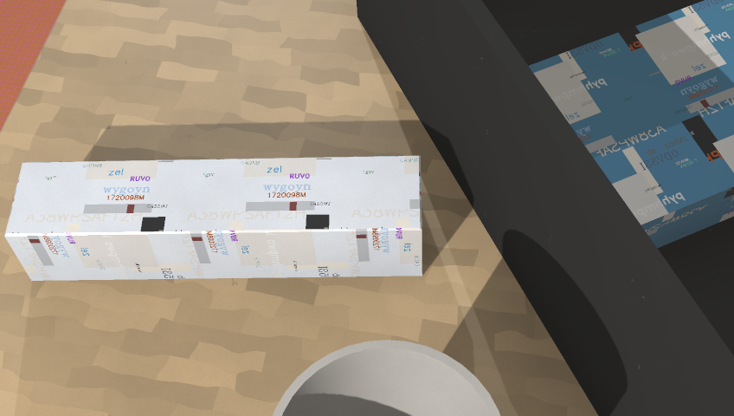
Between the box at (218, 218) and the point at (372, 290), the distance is 80 mm.
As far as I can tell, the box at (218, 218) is 473 mm from the camera.
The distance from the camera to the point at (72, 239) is 475 mm.
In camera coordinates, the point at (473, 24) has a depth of 425 mm.
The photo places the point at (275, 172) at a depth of 486 mm.
